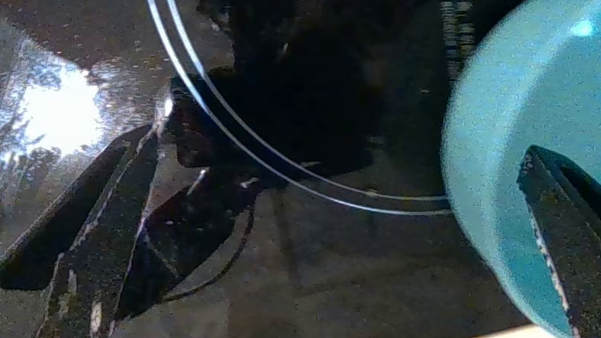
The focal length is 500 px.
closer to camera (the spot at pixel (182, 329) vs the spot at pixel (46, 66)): The spot at pixel (46, 66)
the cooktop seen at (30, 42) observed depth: 155 mm
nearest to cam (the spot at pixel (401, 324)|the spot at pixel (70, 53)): The spot at pixel (70, 53)
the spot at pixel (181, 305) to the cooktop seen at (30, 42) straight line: 106 mm
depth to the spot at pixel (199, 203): 178 mm
